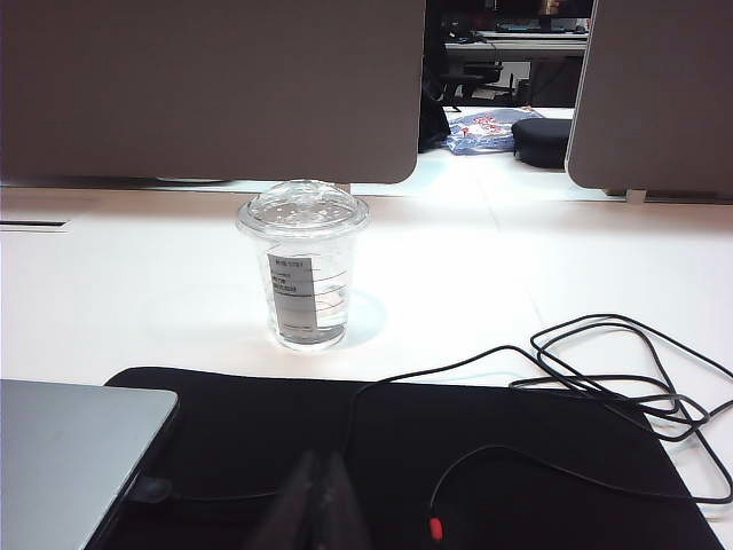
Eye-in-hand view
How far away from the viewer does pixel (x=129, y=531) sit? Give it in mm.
256 millimetres

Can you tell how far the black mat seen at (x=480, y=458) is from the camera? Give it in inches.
11.9 inches

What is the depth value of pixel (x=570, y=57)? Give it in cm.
348.2 centimetres

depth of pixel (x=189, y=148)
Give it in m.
0.707 metres

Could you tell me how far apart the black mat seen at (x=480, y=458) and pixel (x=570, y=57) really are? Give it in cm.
374.8 centimetres

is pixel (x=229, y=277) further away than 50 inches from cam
No

